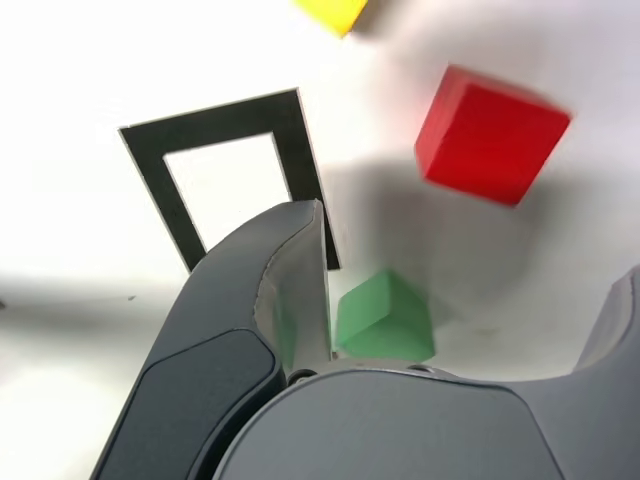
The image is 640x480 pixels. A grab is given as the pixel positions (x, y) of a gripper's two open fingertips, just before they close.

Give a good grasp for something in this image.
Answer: [[389, 177], [580, 63]]

